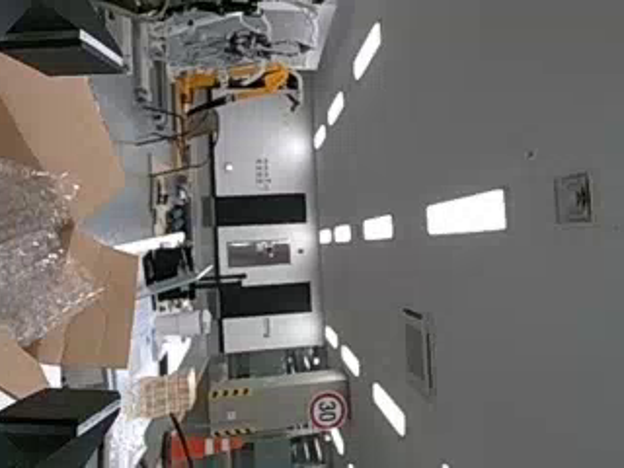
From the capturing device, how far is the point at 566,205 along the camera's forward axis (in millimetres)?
2169

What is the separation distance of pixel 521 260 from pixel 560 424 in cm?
95.5

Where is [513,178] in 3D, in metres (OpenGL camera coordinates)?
(1.286, 0.354, -2.626)

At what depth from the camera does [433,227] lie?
382.2 cm

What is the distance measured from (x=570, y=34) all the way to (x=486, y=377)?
2.32 meters

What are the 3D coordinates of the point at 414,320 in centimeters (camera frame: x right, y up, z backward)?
(108.8, -91.9, -442.8)

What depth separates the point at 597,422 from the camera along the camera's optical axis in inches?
80.15

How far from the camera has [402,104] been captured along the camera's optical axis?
452.8 cm

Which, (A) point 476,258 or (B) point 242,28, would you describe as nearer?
(A) point 476,258

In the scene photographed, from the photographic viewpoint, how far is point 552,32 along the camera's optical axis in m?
2.21

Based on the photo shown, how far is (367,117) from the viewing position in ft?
19.40

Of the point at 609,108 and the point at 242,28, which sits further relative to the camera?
the point at 242,28

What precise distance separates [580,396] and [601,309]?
1.723ft

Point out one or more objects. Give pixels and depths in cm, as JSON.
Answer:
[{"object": "bubble wrap", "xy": [22, 250], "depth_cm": 34.9}]

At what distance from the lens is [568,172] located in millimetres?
2152

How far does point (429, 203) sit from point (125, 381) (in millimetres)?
3307

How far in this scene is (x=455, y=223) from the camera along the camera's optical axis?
11.192 feet

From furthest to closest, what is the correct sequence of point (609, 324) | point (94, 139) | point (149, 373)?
1. point (609, 324)
2. point (149, 373)
3. point (94, 139)
